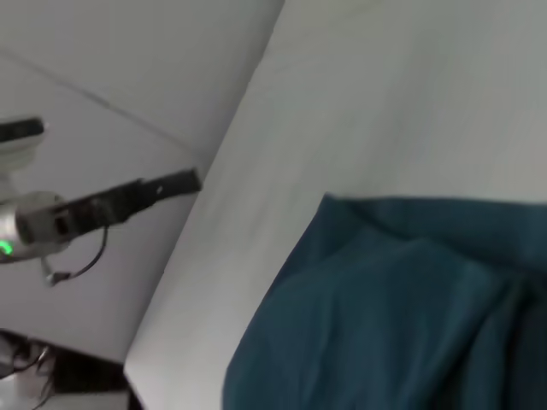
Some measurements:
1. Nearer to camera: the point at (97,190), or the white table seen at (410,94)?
The white table seen at (410,94)
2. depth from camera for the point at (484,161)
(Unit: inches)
14.7 inches
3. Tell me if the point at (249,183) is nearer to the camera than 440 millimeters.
Nope
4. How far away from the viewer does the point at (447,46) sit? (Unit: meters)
0.471 meters
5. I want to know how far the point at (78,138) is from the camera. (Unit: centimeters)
86.8 centimeters
